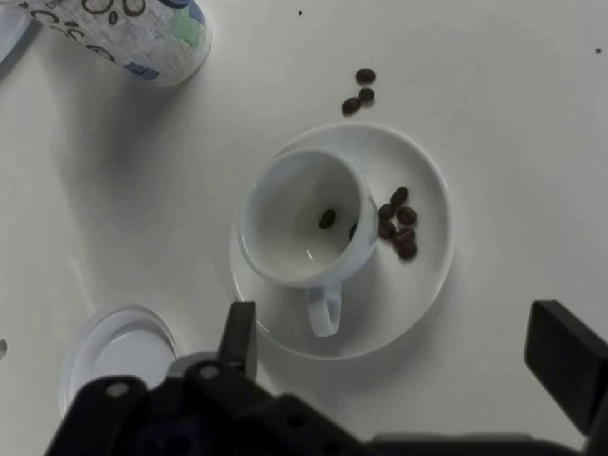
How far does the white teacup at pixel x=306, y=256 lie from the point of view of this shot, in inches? 10.9 inches.
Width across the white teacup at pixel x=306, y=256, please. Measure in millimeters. 66 millimeters.
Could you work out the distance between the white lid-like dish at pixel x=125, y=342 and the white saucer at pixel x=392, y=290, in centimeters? 17.8 centimeters.
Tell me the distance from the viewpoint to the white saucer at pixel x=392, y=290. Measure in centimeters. 25.3 centimeters.
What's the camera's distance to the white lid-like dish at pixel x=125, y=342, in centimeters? 33.2 centimeters.
